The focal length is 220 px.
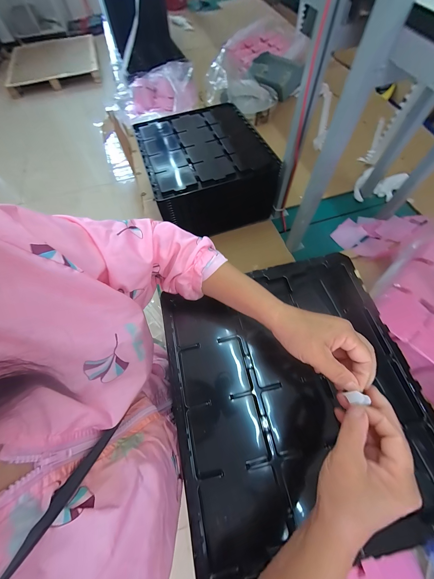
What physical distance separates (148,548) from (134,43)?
5.886 feet

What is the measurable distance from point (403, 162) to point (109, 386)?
121.6 centimetres

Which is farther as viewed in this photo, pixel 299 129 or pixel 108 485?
pixel 299 129

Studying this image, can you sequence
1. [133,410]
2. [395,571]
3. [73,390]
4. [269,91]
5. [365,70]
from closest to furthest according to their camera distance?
1. [73,390]
2. [133,410]
3. [365,70]
4. [395,571]
5. [269,91]

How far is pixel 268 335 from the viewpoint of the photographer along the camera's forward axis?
412 mm

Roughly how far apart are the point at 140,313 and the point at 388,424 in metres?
0.272

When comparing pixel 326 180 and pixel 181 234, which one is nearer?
pixel 181 234

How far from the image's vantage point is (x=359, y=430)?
0.666ft

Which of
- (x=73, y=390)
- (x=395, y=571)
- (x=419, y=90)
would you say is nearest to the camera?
(x=73, y=390)

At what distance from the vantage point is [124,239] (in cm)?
23.8

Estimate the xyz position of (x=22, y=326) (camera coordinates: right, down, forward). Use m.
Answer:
(-0.133, 0.025, 0.148)

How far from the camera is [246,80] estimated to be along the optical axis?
3.284ft

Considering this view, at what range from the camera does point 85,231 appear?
21.1 centimetres

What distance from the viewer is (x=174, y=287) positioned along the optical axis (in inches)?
11.90

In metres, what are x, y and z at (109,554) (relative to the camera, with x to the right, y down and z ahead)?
(-0.079, 0.196, 0.160)

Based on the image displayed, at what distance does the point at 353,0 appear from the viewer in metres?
0.348

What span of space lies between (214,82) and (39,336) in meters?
1.159

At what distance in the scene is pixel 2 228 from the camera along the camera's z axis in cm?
14.9

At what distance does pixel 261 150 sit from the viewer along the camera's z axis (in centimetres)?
60.5

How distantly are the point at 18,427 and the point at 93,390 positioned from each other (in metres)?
0.065

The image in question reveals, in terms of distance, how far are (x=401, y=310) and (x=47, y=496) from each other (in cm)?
58.4

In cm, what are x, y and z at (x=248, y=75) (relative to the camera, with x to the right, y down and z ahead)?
(15.2, -101.9, 103.0)

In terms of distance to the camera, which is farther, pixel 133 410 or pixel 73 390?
pixel 133 410
